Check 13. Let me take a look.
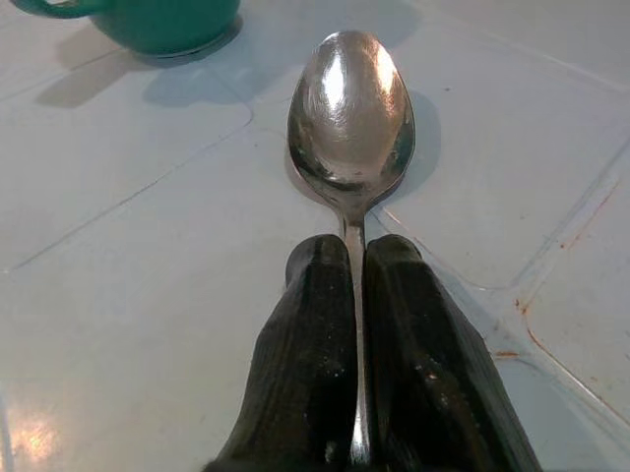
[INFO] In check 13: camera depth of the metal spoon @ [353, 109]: 123 millimetres.
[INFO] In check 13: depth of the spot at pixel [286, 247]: 114 millimetres.
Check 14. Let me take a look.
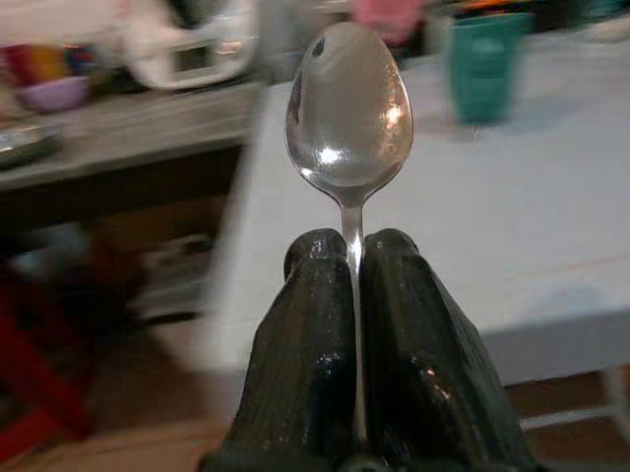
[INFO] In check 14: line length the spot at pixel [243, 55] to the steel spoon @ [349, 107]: 843 millimetres.
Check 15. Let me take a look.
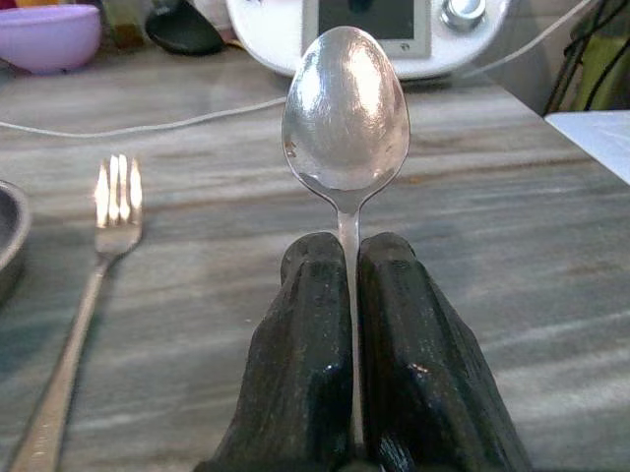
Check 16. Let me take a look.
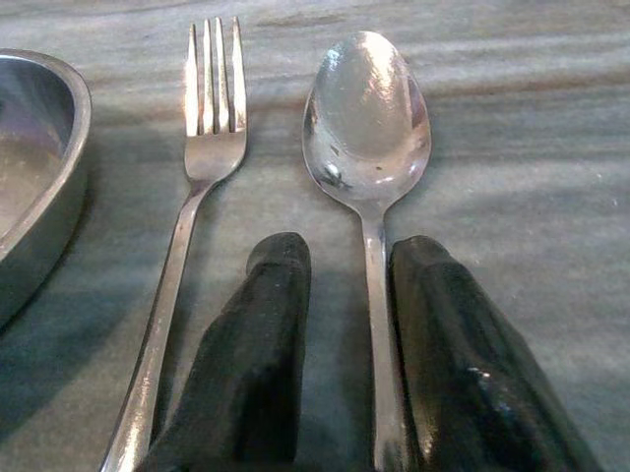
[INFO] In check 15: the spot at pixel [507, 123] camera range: 318 millimetres.
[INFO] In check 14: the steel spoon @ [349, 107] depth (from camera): 121 millimetres.
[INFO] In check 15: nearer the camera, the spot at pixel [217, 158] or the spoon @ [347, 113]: The spoon @ [347, 113].
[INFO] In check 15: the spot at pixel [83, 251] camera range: 198 millimetres.
